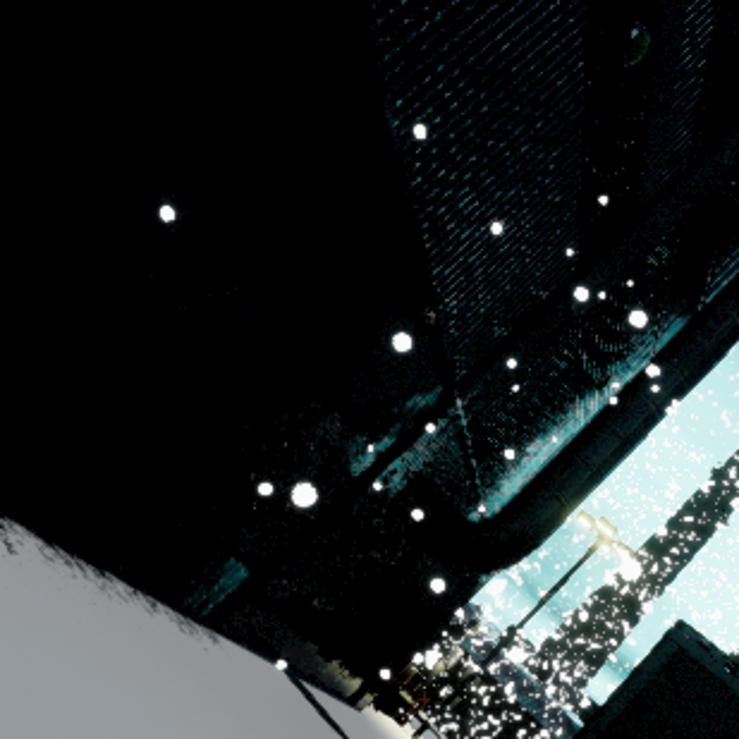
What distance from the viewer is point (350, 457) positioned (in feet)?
35.7

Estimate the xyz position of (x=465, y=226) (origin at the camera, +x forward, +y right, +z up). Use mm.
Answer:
(9567, 1205, 1680)

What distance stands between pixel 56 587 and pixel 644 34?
8892 millimetres

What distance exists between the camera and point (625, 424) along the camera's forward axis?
45.3 ft

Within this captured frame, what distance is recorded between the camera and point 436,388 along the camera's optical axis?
11.5 m

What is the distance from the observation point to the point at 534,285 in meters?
11.7

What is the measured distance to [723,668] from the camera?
21.4 ft

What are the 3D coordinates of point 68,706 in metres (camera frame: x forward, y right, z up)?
(4.47, -1.79, -2.04)

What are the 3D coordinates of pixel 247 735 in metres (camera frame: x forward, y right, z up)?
(7.33, -1.20, -3.68)

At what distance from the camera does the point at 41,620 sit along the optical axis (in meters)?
5.36

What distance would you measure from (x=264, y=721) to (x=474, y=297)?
20.0ft

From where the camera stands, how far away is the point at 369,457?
11.3 m

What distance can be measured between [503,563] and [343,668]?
4.93m

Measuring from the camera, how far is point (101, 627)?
6.39 metres

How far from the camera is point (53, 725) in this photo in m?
4.12
